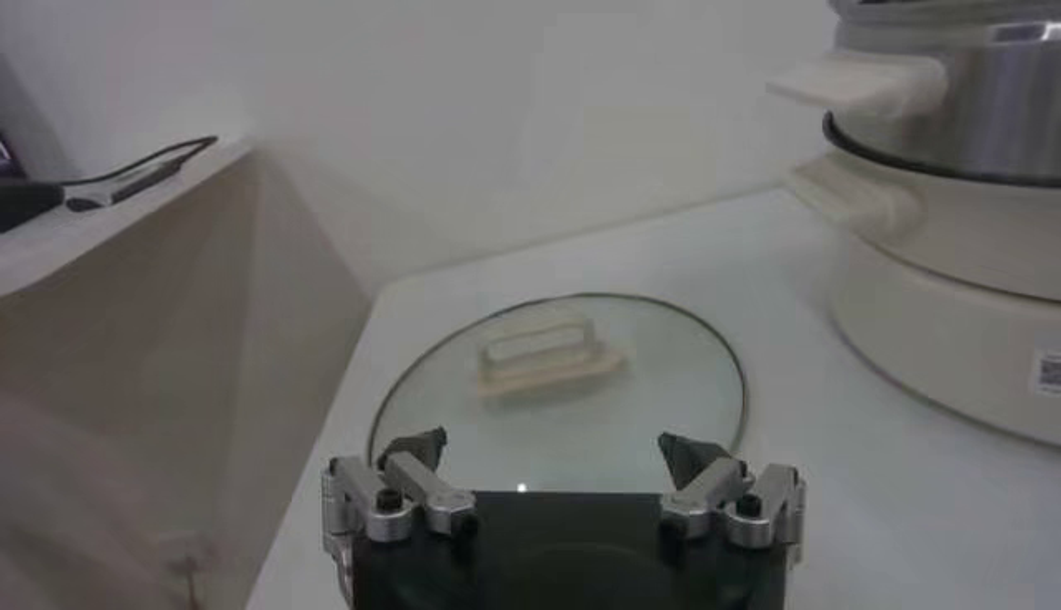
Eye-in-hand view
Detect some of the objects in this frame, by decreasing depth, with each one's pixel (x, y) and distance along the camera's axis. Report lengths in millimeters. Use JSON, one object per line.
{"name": "black electronic device", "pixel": [22, 199], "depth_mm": 411}
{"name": "glass pot lid", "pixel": [576, 392], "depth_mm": 404}
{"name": "white electric cooker", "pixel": [942, 120], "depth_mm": 240}

